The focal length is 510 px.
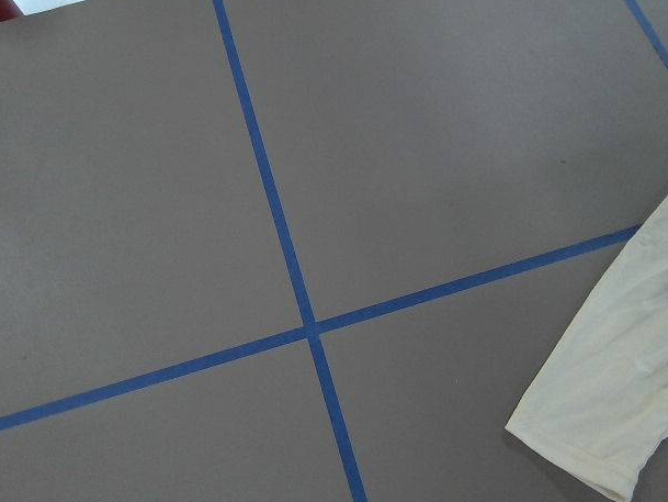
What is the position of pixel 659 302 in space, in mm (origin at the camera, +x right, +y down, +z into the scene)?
(264, 42, 410)

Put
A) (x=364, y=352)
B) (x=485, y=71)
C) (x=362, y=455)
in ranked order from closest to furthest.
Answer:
(x=362, y=455)
(x=364, y=352)
(x=485, y=71)

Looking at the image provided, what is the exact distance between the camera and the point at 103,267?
436 millimetres

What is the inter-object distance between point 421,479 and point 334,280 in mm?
166

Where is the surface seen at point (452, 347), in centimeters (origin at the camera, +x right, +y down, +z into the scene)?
(9.5, 7.7, 40.6)

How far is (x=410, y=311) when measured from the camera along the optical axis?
0.417m

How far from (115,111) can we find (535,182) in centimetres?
39.4

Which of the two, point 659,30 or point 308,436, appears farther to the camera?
point 659,30

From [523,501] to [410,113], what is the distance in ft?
1.103

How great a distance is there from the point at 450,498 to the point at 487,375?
0.311 feet

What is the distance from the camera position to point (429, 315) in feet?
1.363

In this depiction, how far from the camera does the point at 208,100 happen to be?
0.488m

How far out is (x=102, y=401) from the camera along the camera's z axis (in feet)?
1.311

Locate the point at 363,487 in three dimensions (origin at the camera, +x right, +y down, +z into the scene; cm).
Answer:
(2.2, 17.4, 37.5)

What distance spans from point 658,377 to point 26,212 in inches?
21.43

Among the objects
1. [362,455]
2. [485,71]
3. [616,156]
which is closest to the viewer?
[362,455]

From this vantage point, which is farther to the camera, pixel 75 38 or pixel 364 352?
pixel 75 38

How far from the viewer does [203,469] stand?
38.2 cm

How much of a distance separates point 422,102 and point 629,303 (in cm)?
25.0

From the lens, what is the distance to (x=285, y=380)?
1.317 feet

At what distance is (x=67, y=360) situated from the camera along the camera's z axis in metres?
0.411

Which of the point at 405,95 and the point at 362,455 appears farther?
the point at 405,95

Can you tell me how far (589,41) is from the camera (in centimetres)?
50.0
